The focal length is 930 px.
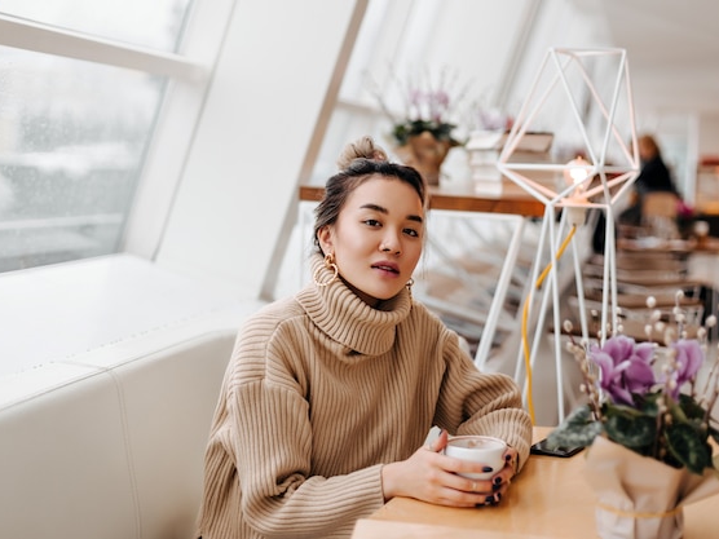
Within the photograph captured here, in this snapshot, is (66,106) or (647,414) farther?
(66,106)

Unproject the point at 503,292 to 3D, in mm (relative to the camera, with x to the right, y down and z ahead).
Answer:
(389, 63, 2501)

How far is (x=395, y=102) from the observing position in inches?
201

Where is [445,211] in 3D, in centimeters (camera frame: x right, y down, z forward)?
(24, -17, 263)

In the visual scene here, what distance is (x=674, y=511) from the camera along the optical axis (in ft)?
3.69

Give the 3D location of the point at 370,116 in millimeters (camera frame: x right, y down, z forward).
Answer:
(53, -727, 4429)

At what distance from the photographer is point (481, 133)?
3.26 m

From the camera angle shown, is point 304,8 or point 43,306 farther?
point 304,8

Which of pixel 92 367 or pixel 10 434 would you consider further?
pixel 92 367

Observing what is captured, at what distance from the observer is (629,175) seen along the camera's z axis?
2289 millimetres

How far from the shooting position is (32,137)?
2335 millimetres

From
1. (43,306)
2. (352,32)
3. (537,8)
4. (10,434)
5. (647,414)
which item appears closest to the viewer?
(647,414)

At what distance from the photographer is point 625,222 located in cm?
1008

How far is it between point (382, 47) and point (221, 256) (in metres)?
2.19

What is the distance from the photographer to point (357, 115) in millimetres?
4340

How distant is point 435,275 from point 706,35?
6.06 m

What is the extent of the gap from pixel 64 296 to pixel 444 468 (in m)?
1.35

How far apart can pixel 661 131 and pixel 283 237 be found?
2432cm

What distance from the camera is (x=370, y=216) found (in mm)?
1598

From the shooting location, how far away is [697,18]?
27.2 feet

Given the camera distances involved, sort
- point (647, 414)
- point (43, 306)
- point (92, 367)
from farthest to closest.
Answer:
point (43, 306) → point (92, 367) → point (647, 414)

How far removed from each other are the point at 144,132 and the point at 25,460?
1620 millimetres

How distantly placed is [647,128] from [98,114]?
2306 cm
